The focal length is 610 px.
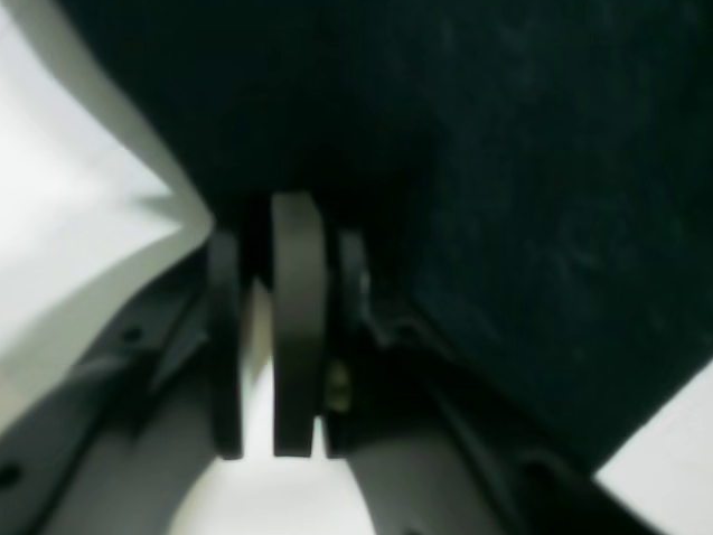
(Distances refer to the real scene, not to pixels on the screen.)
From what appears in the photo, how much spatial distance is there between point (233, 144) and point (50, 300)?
0.044 metres

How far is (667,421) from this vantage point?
0.160 metres

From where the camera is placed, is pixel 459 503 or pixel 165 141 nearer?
pixel 459 503

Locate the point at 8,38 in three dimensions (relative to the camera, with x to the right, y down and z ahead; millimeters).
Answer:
(-60, -40, 99)

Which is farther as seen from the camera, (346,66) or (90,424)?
(346,66)

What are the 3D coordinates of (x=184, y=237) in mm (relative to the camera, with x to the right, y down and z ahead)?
(-32, -6, 111)

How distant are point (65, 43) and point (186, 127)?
2.5 centimetres

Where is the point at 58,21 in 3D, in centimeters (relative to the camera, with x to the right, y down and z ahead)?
(-5.2, -4.3, 10.1)

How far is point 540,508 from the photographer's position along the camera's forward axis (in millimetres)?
60

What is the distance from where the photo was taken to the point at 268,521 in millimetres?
123

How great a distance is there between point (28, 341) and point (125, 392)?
0.047 metres

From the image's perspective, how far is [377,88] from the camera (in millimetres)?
120

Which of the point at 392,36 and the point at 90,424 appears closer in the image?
the point at 90,424

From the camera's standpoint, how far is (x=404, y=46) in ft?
0.401

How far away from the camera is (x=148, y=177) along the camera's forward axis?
0.356ft

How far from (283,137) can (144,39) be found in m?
0.030

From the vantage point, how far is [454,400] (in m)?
0.073

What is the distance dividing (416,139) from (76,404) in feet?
0.273

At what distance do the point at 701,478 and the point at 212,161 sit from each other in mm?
144

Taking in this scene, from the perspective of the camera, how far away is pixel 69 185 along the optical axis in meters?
0.104

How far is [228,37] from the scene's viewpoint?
0.109 m
